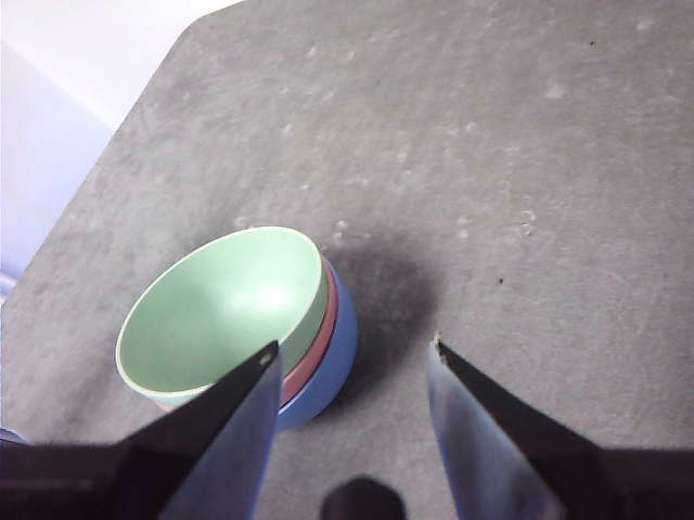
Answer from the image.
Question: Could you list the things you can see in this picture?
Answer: I can see a stack of green, pink and blue bowls, a mottled grey surface, and two gripper fingers at the bottom edge.

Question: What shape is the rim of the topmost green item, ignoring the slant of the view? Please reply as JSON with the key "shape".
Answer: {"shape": "round"}

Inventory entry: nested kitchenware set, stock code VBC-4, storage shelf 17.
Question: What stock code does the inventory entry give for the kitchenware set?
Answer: The stock code given is VBC-4.

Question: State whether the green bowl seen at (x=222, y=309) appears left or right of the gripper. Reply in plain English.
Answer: Going by the photo, left.

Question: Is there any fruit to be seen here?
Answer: No, there isn't any.

